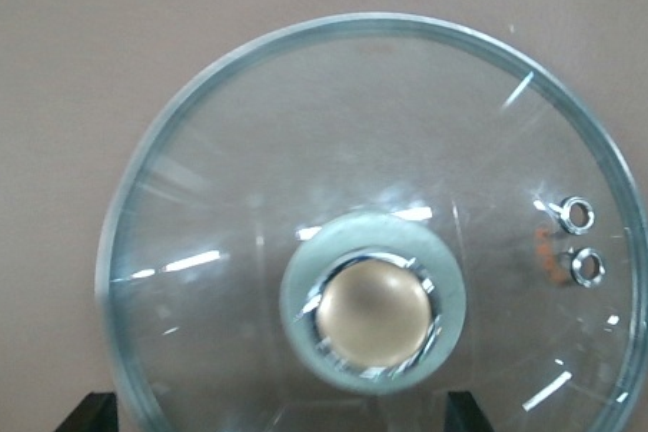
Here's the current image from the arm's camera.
Prompt: checking depth order, the lid at 213,218 or the knob at 374,311 nearer the camera?
Response: the knob

Prompt: I'm about to grab the knob at 374,311. How wide is it?
Response: about 0.07 metres

